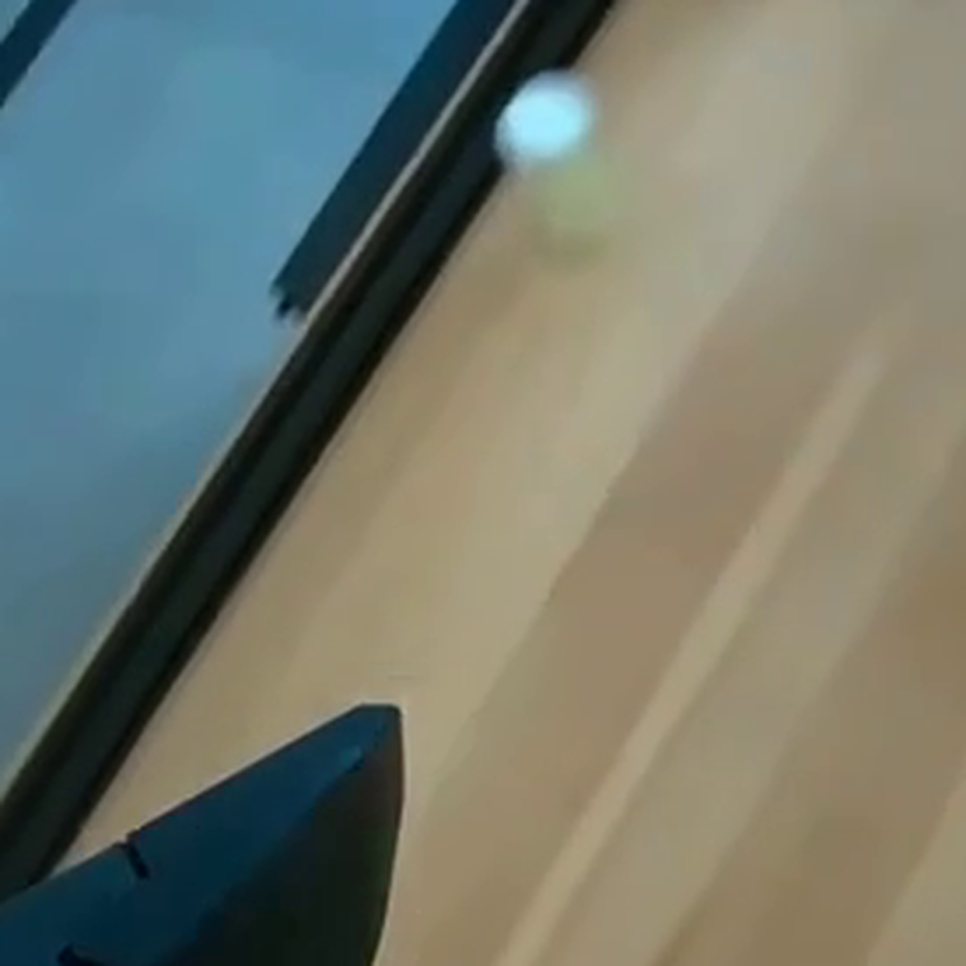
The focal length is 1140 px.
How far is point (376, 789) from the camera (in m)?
0.096
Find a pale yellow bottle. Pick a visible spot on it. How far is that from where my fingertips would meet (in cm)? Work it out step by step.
Where the fingertips would meet: pixel (702, 772), depth ≈ 11.0 cm
Pale yellow bottle: pixel (544, 127), depth ≈ 35.6 cm
Forward = object depth − fingertip depth = 35.6 − 11.0 = 24.6 cm
Right of the fingertips ≈ -2.7 cm
Down from the fingertips ≈ -16.0 cm
Straight-line distance = √(forward² + right² + down²) = √(24.6² + (-2.7)² + (-16.0)²) = 29.5 cm
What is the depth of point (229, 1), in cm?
156.6
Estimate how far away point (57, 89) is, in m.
1.576
